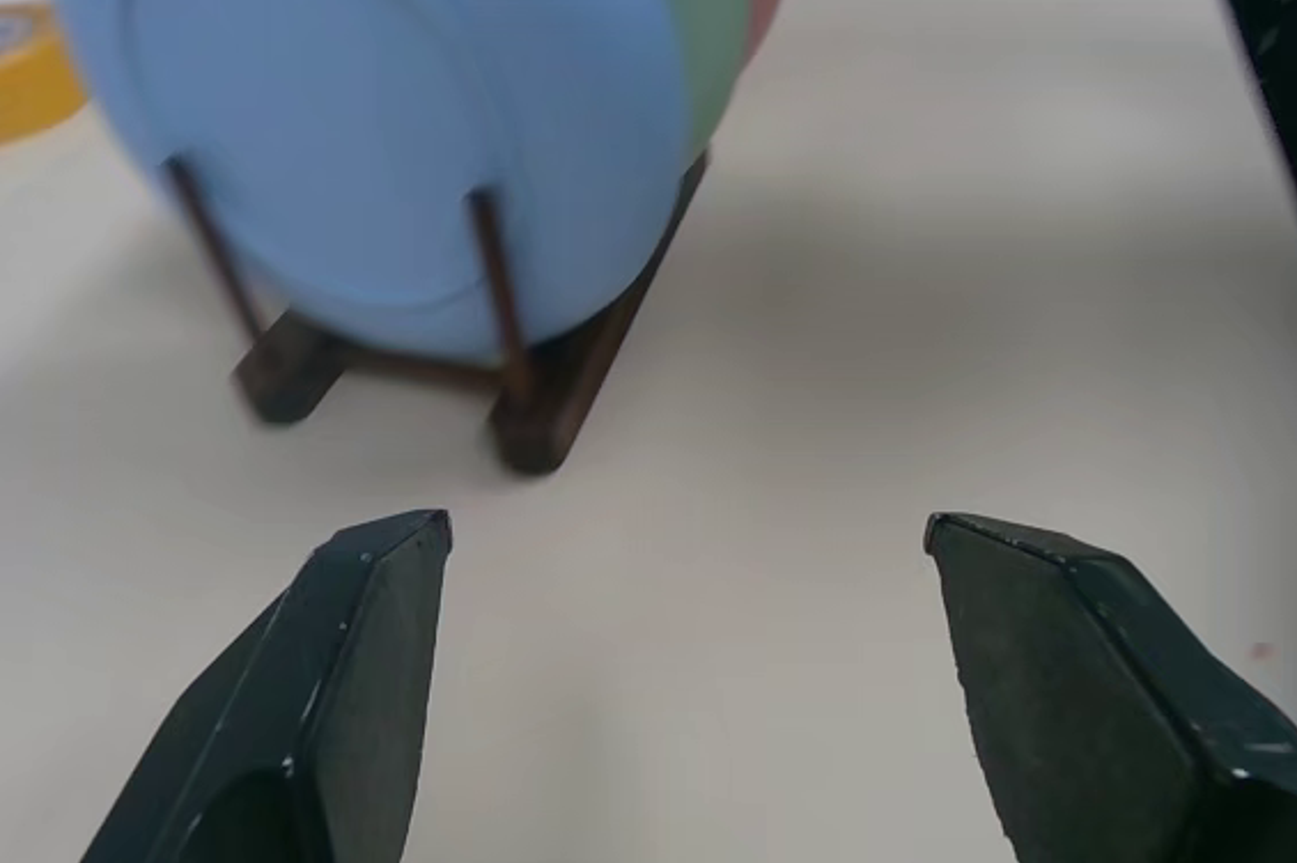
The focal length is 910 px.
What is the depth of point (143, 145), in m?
0.247
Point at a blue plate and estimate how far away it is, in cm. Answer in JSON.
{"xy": [352, 67], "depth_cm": 20.9}
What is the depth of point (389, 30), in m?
0.199
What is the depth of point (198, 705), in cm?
6.4
